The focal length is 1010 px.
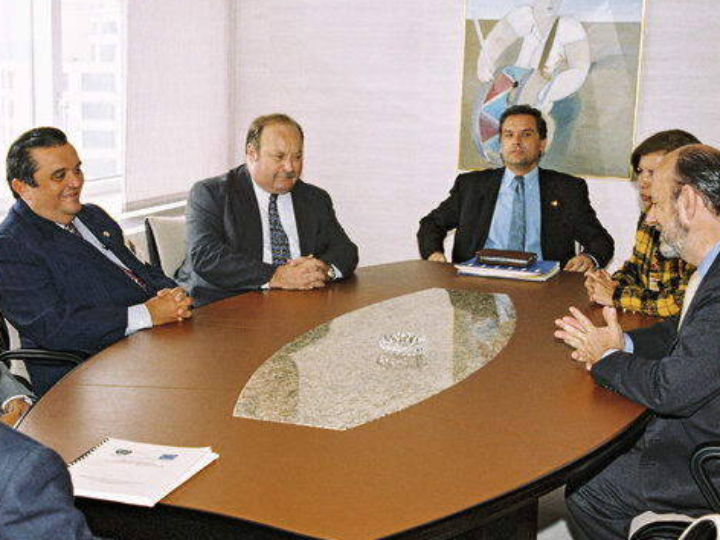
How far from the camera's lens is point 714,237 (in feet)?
8.76

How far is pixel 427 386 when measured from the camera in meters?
2.61

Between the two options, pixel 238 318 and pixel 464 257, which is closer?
pixel 238 318

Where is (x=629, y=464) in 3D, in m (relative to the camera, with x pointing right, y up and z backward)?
(0.71, -0.51, -2.72)

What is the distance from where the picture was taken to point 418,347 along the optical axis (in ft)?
9.65

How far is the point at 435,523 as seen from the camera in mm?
1822

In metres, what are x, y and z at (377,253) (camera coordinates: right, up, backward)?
(0.11, 0.10, -6.46)

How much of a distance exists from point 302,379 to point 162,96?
3.58 meters

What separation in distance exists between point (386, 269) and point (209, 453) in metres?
2.36

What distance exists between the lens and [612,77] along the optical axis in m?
5.75

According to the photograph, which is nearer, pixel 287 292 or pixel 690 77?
pixel 287 292

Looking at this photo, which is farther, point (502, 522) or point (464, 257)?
point (464, 257)

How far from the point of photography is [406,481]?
6.48 feet

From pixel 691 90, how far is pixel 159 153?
9.93ft

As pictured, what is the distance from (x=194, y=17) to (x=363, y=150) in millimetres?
1340

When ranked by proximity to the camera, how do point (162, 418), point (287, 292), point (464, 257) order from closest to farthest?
point (162, 418)
point (287, 292)
point (464, 257)

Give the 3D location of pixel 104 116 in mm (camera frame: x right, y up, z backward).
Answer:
(-1485, 892, -5752)

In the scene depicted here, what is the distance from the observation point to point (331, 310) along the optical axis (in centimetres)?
349

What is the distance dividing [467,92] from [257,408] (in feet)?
13.3

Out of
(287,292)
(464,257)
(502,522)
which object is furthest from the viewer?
(464,257)

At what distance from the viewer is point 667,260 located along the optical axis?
3766mm

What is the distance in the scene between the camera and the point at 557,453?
218cm

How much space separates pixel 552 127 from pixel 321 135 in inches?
58.9
